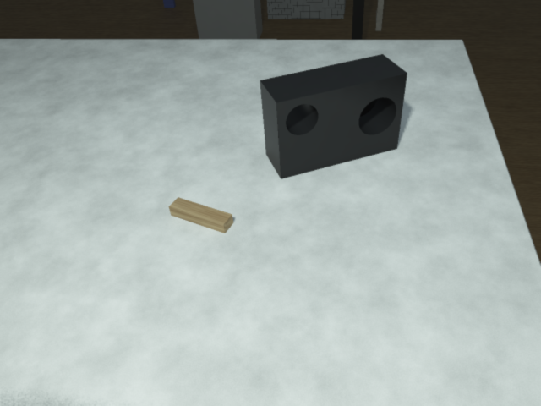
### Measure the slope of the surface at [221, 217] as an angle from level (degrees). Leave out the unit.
0

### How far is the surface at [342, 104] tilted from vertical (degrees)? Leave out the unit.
0

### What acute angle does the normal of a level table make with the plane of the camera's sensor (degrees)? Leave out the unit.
41

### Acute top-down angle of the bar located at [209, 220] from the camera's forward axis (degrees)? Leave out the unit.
59

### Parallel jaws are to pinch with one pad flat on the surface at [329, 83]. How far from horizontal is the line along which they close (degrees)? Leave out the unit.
90

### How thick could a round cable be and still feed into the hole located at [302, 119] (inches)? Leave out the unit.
1.7

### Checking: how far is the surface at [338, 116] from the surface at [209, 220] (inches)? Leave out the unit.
8.1

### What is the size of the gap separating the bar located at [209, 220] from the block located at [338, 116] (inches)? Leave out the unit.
3.9

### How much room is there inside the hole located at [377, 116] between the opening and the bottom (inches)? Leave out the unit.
1.9

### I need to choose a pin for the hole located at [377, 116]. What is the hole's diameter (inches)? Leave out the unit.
2.1

